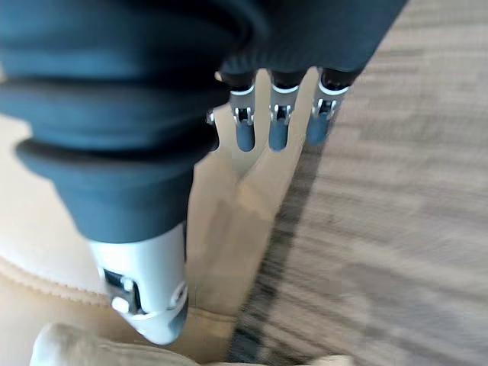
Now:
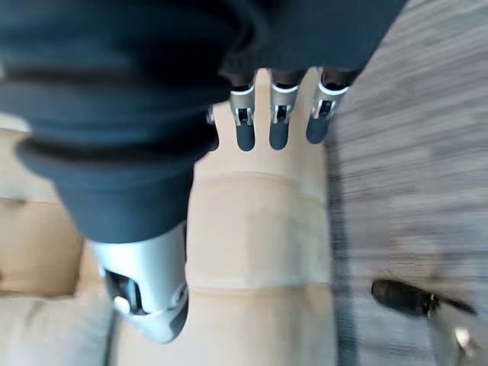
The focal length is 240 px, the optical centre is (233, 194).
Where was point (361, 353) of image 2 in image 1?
out of view
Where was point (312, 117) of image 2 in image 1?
on the gripper
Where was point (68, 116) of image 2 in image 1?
on the gripper
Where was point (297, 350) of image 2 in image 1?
out of view
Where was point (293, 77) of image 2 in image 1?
on the gripper
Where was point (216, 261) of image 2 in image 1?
out of view
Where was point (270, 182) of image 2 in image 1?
hidden
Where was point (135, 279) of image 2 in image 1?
on the gripper
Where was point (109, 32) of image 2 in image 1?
on the gripper
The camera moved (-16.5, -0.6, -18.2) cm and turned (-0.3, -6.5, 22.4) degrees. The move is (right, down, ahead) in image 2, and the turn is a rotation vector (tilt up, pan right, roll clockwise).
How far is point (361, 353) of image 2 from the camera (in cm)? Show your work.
In image 1: out of view, so can't triangulate
Estimated depth ≈ 57.5 cm
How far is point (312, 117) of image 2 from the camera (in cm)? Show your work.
In image 1: it moves with the camera, so can't triangulate
Estimated depth ≈ 15.7 cm
